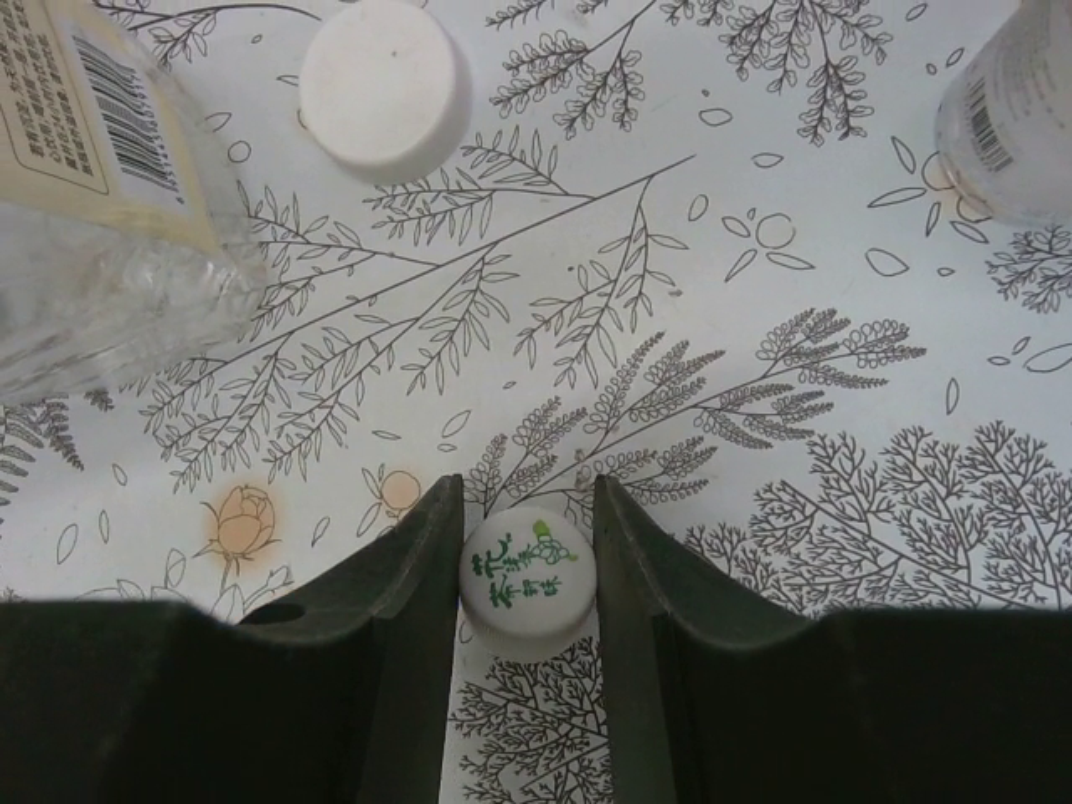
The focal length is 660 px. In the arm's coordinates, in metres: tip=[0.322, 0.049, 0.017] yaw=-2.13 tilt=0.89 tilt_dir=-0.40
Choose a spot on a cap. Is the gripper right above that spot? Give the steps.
Cap: pixel (386, 92)
Where the gripper would land: (530, 493)
Error right in the image ≈ -0.033 m
Error up in the image ≈ 0.092 m
Image right, in the arm's axes = (cos(yaw), sin(yaw)) = (cos(-2.13), sin(-2.13)) = (-0.531, -0.848)
Image up, in the arm's axes = (-sin(yaw), cos(yaw)) = (0.848, -0.531)
Move = error right · image right + error up · image up = -0.033 · (-0.531, -0.848) + 0.092 · (0.848, -0.531) = (0.096, -0.021) m
Goal = tip + move = (0.322, 0.049) + (0.096, -0.021) = (0.418, 0.028) m
Length of the move = √(0.096² + (-0.021)²) = 0.098 m
Lined up (within 0.02 m)? 0.098 ≥ 0.02, so no
